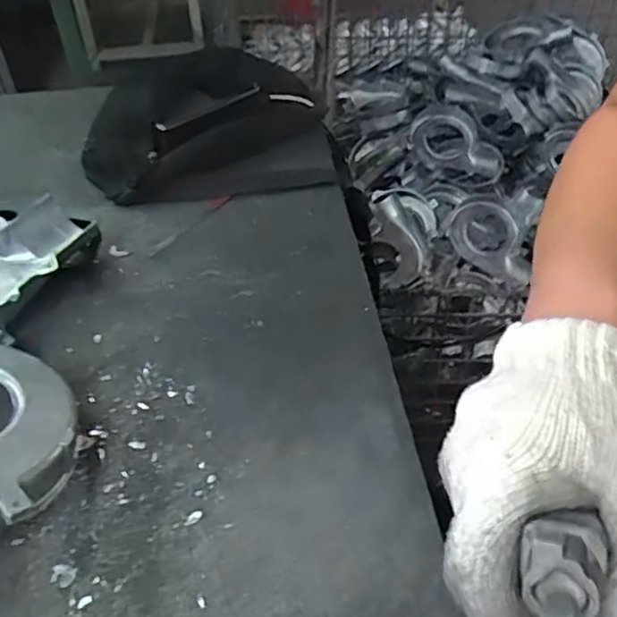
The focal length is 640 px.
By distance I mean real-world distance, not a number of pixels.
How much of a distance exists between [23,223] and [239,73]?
347 mm

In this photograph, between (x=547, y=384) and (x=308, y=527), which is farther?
(x=308, y=527)

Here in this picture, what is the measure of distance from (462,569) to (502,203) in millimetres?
1150

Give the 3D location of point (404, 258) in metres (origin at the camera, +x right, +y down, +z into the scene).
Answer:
(0.176, -0.091, 1.180)

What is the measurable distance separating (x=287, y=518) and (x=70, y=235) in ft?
1.054

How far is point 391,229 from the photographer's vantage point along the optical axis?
118.6cm

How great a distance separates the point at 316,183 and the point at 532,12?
43.85 inches

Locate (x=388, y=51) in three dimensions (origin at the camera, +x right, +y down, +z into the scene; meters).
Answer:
(0.234, -0.753, 1.885)

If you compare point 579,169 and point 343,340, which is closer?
point 579,169

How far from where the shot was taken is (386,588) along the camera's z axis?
0.353 meters

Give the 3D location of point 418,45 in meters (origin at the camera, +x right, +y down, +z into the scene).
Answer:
(0.313, -0.753, 1.840)

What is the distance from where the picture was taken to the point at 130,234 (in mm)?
599

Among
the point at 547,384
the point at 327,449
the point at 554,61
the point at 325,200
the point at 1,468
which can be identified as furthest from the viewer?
the point at 554,61

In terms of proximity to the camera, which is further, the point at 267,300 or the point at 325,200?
the point at 325,200

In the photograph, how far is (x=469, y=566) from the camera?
22.6 cm

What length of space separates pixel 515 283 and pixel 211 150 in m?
0.746

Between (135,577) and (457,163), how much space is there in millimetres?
1150

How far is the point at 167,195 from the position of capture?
62.4 centimetres

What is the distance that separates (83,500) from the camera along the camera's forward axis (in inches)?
15.68

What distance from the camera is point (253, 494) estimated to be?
0.401m

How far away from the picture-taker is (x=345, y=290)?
21.18 inches

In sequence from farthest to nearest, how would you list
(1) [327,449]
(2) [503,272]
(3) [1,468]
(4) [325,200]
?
(2) [503,272], (4) [325,200], (1) [327,449], (3) [1,468]

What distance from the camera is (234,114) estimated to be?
26.78 inches
